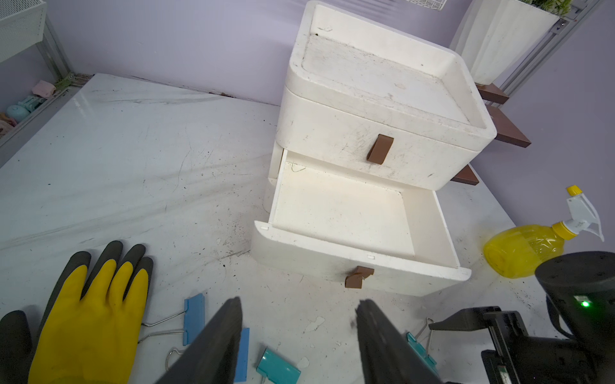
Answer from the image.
Roughly how much farther back than the blue clips at pixel x=194, y=317 is the spot at pixel x=492, y=284?
(A) 309 mm
(B) 92 mm
(C) 169 mm
C
Roughly how much farther back than the yellow glove at pixel x=89, y=318 is the spot at pixel x=501, y=82?
(A) 150 mm
(B) 398 mm
(C) 244 mm
B
Roughly how much farther back than the spot at pixel x=307, y=198 is the spot at pixel x=467, y=223?
(A) 94 mm
(B) 419 mm
(C) 198 mm
(D) 883 mm
C
Roughly how much farther back than the spot at pixel x=386, y=101 is the spot at pixel x=467, y=295?
(A) 173 mm
(B) 324 mm
(C) 1145 mm
(D) 610 mm
A
So how far is the yellow glove at pixel x=89, y=318 from the blue clips at pixel x=194, y=317?
(A) 52 mm
(B) 110 mm
(C) 234 mm
(D) 497 mm
B
Guess how far the spot at pixel x=140, y=93 is from the lens.
(A) 93 mm
(B) 296 mm
(C) 529 mm
(D) 166 mm
C
